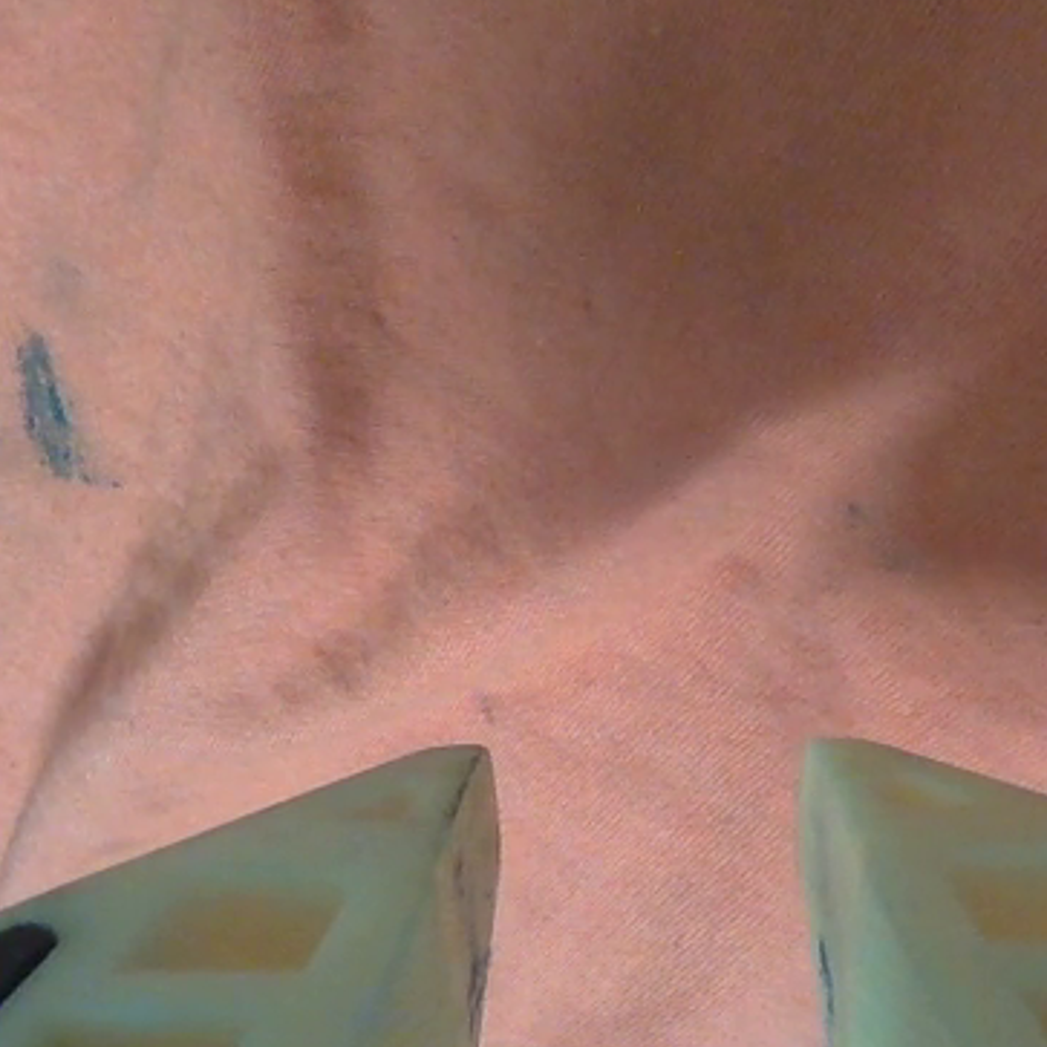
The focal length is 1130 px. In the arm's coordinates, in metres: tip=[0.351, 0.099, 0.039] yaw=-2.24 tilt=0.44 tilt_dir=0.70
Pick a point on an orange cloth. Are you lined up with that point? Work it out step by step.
Orange cloth: pixel (635, 232)
Going straight down, the gripper lands at: (754, 623)
Gap right in the picture ≈ -0.012 m
Gap up in the picture ≈ 0.041 m
Picture right, in the arm's axes = (cos(yaw), sin(yaw)) = (cos(-2.24), sin(-2.24)) = (-0.620, -0.784)
Picture up, in the arm's axes = (-sin(yaw), cos(yaw)) = (0.784, -0.620)
Move = gap right * picture right + gap up * picture up = -0.012 * (-0.620, -0.784) + 0.041 * (0.784, -0.620) = (0.040, -0.016) m
New position = tip + move = (0.351, 0.099) + (0.040, -0.016) = (0.391, 0.083) m
Length of the move = sqrt(0.040^2 + (-0.016)^2) = 0.043 m
Lined up (within 0.02 m)? 0.043 >= 0.02, so no
